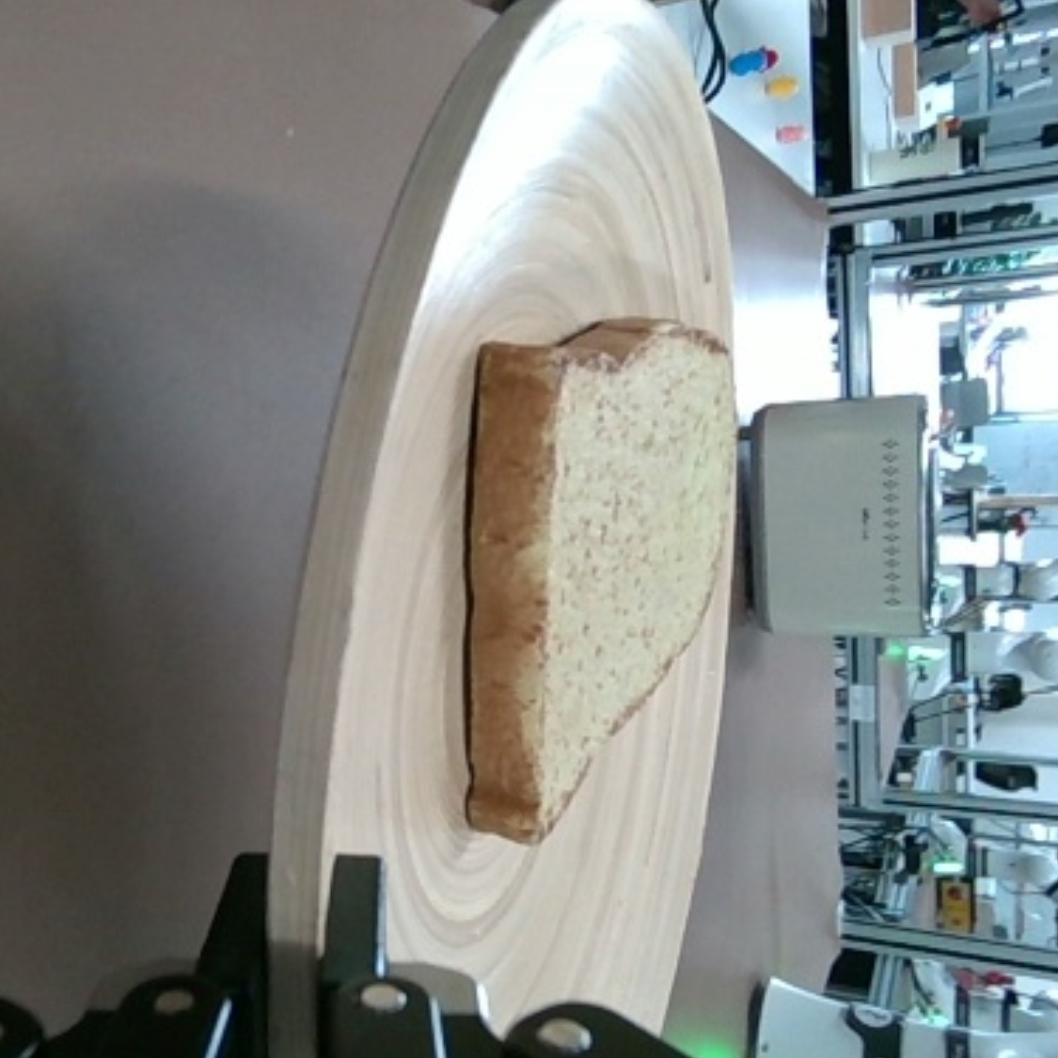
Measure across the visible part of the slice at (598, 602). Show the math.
Physical size ≈ 10.8 cm
Edges: (596, 755), (603, 321)
Apparent size = √((603 - 596)² + (755 - 321)²) = 434 px
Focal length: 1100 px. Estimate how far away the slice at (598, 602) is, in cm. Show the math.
Distance from the camera = focal length · physical size / apparent size = 1100 · 10.8 / 434 = 27.4 cm
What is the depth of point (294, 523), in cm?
43.2
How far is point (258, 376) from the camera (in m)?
0.412
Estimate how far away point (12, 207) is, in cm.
31.0
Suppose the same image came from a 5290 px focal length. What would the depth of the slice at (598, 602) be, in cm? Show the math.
Distance from the camera = focal length · physical size / apparent size = 5290 · 10.8 / 434 = 131.6 cm
